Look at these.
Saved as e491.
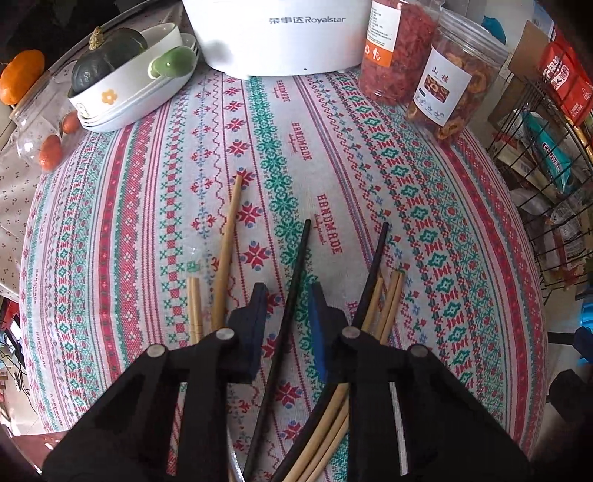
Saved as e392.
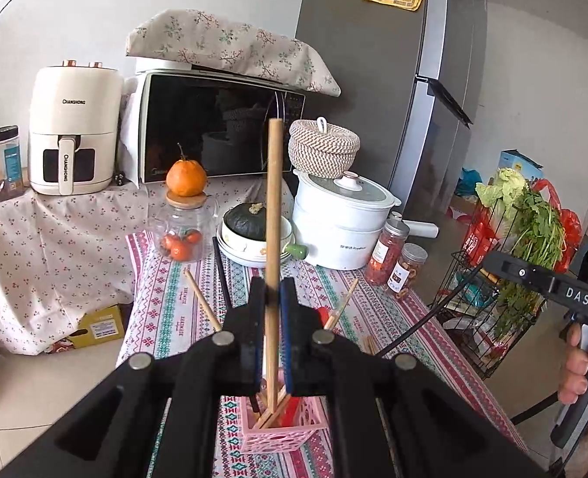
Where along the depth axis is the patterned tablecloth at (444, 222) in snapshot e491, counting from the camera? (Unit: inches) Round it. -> Maybe 5in.
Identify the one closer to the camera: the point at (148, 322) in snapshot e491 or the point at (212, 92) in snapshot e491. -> It's the point at (148, 322) in snapshot e491.
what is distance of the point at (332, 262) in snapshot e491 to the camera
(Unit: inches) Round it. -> Maybe 5in.
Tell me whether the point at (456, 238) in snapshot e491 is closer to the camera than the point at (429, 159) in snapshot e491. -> Yes
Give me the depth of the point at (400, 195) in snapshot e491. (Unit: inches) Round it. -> It's roughly 6in from the lens.
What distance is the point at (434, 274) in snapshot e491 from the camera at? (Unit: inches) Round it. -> 5in from the camera.
